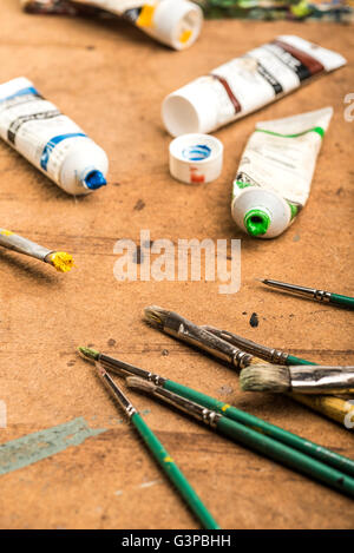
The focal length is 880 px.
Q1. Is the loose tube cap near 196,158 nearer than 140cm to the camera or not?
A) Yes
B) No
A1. A

